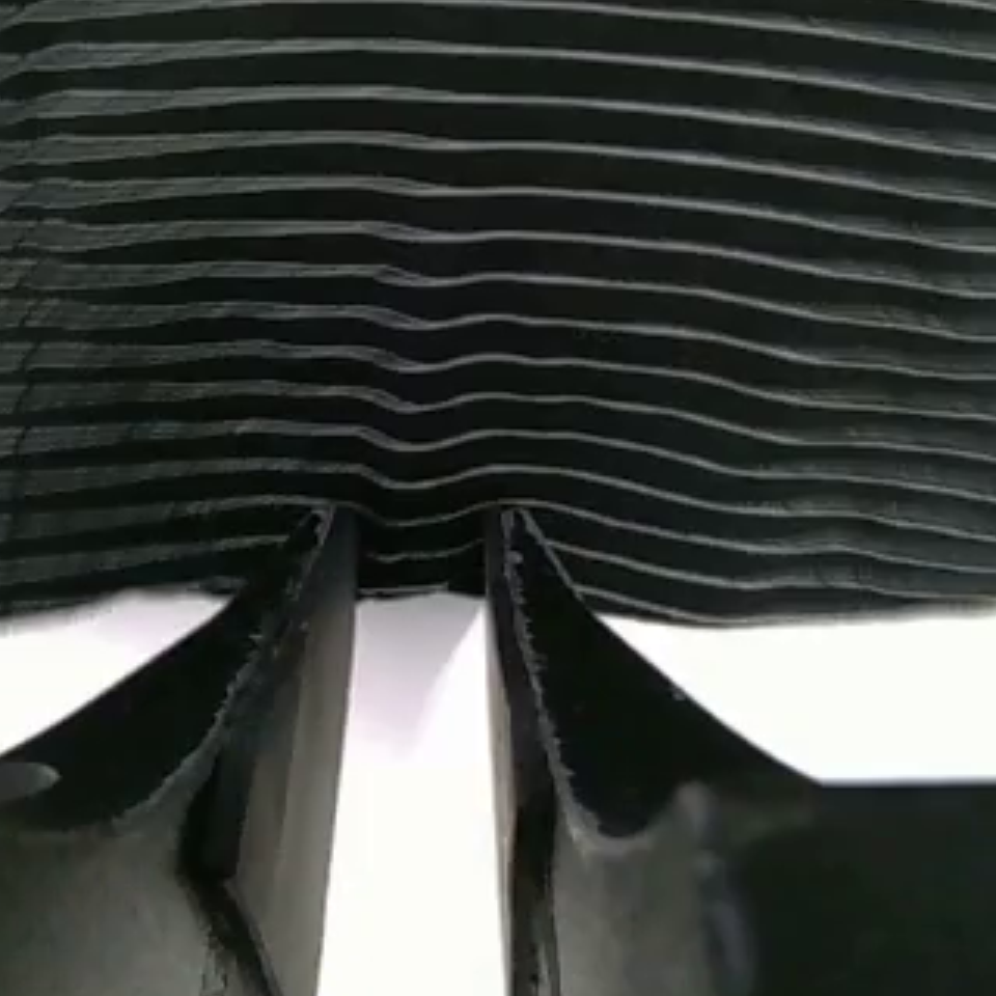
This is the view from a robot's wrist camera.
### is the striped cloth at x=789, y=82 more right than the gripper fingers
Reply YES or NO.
YES

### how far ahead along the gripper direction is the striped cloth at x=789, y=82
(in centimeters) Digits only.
2.9

